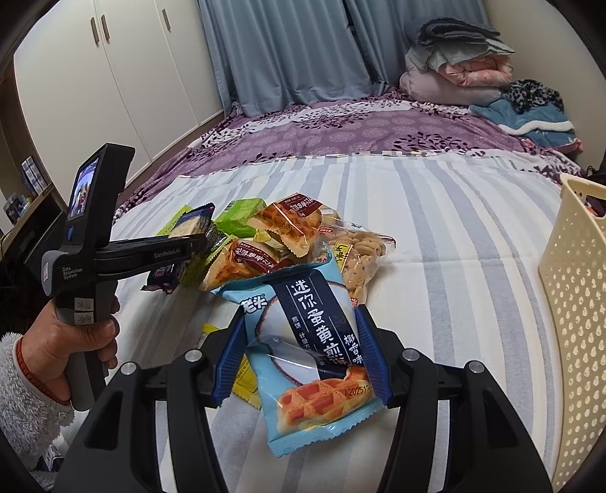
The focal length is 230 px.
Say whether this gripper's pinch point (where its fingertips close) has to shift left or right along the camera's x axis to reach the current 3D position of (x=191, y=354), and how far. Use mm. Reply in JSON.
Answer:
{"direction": "left", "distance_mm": 43}

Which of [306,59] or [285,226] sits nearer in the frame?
[285,226]

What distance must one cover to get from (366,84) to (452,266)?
1340mm

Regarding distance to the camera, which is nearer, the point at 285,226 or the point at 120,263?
the point at 120,263

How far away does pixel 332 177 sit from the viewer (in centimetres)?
38.6

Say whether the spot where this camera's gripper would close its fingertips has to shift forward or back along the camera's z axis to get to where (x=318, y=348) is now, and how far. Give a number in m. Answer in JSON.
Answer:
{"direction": "back", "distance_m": 0.024}

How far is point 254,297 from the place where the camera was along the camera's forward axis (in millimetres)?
111

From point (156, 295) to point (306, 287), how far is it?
0.833 feet

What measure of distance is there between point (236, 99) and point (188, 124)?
444 mm

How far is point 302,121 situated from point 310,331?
105.9cm

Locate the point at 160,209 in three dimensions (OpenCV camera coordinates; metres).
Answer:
(-0.361, -0.101, 0.507)

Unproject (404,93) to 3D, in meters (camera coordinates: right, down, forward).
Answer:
(0.588, -0.902, 1.029)

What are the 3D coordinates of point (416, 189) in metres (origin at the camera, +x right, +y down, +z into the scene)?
(0.169, -0.089, 0.307)

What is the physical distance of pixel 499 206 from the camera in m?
0.233

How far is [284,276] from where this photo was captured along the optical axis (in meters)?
0.119

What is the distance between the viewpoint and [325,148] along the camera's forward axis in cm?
67.9

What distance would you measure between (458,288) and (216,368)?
202 millimetres

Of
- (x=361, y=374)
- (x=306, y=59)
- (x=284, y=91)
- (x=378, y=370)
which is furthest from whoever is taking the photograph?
(x=284, y=91)

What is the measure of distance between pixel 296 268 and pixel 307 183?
29.3 cm

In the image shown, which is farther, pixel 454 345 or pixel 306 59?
pixel 306 59

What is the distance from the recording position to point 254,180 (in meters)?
0.462

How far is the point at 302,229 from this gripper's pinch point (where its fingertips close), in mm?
95

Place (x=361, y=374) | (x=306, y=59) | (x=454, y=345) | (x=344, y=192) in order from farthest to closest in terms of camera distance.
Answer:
(x=306, y=59) → (x=344, y=192) → (x=454, y=345) → (x=361, y=374)

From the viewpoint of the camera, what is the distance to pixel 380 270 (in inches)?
8.51

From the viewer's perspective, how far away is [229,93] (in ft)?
4.006

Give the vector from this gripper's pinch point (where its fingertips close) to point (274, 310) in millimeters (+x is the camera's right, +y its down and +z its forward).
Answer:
(-15, -7, -20)

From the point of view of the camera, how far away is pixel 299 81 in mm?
1163
